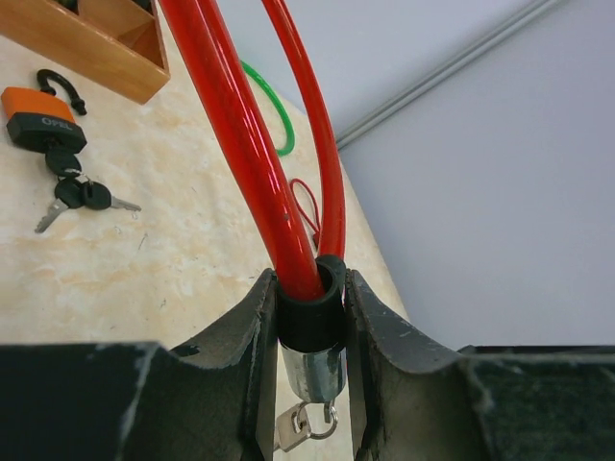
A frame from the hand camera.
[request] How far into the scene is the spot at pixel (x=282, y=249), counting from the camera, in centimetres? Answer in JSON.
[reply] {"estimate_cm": 10.8}
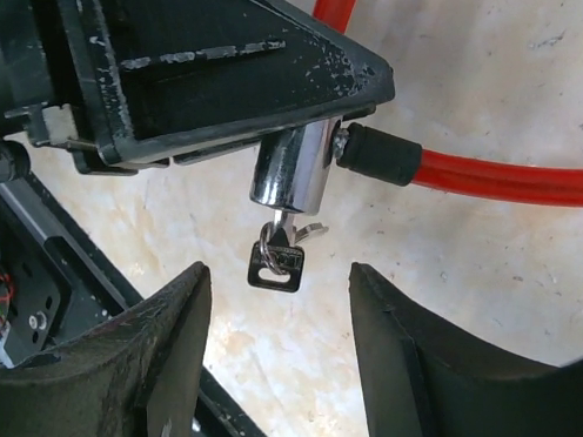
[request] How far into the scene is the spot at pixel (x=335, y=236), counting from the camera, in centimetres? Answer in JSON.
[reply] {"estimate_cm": 22.0}
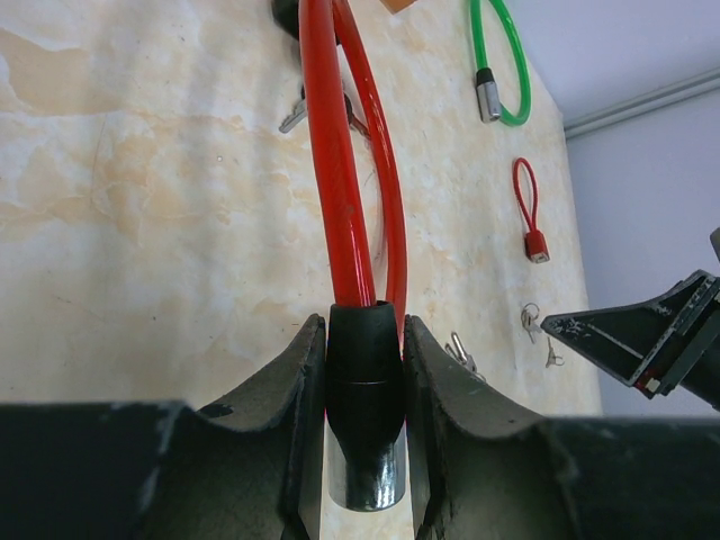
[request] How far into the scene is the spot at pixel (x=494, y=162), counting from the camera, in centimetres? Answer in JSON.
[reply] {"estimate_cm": 50.3}
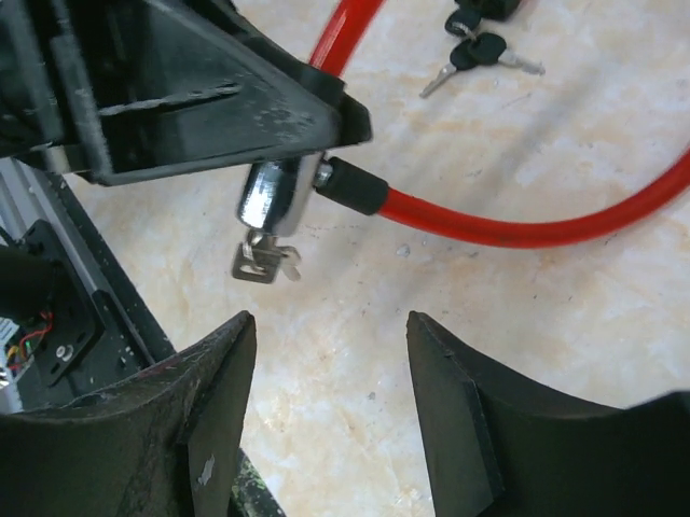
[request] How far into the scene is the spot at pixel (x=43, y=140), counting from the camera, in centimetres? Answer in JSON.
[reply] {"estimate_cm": 14.7}
